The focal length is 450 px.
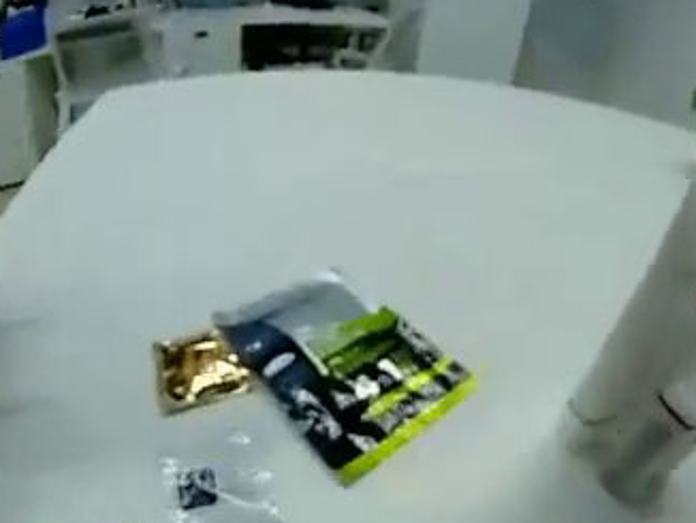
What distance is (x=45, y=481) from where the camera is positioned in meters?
0.208

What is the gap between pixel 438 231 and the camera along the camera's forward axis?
44.9cm

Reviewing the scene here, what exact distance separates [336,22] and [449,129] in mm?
1796

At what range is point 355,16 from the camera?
2445mm

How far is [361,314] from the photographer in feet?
1.105

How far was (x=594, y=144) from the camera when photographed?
813 mm

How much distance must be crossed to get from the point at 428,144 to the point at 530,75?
332.6 centimetres

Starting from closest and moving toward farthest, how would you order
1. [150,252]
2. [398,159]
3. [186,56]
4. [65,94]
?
[150,252], [398,159], [65,94], [186,56]

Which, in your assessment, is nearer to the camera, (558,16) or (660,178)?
(660,178)

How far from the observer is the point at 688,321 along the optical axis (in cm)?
19.5

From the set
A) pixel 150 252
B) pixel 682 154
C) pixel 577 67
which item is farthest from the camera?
pixel 577 67

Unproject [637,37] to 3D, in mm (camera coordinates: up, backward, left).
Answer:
(1588, -2294, -1796)

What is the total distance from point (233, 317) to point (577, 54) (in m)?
3.445

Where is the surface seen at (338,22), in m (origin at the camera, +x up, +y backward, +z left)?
(1.249, -2.137, 0.093)

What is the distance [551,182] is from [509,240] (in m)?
0.212

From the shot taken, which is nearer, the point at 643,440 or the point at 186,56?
the point at 643,440

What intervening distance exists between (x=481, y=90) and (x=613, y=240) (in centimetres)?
67.4

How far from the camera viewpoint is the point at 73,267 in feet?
1.226

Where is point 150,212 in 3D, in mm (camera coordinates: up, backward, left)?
(58, -452, 212)

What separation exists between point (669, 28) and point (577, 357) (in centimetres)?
292.9

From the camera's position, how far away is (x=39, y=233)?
0.420 meters

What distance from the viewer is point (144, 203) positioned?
1.531 feet

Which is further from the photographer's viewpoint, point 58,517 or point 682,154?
point 682,154
